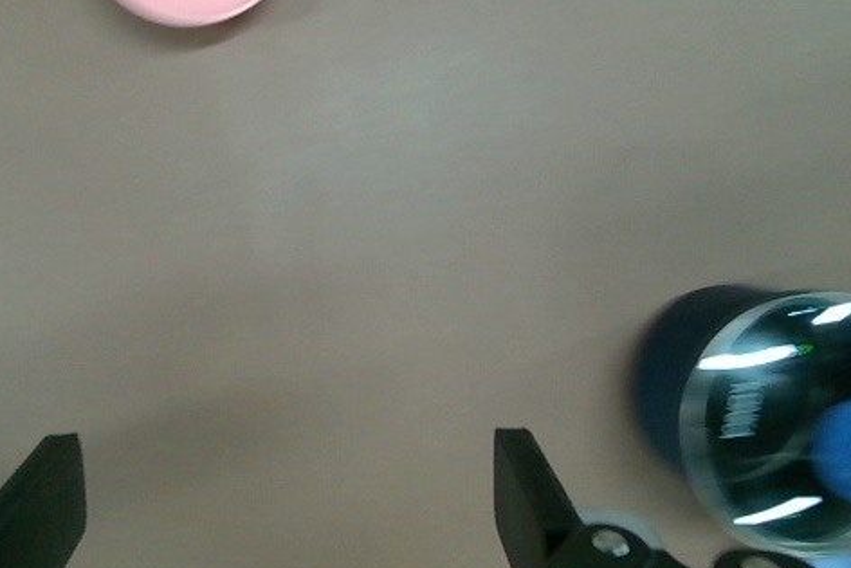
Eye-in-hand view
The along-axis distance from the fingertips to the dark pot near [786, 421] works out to 25 cm.
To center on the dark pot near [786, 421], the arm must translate right.
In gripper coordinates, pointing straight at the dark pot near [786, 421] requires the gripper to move down.
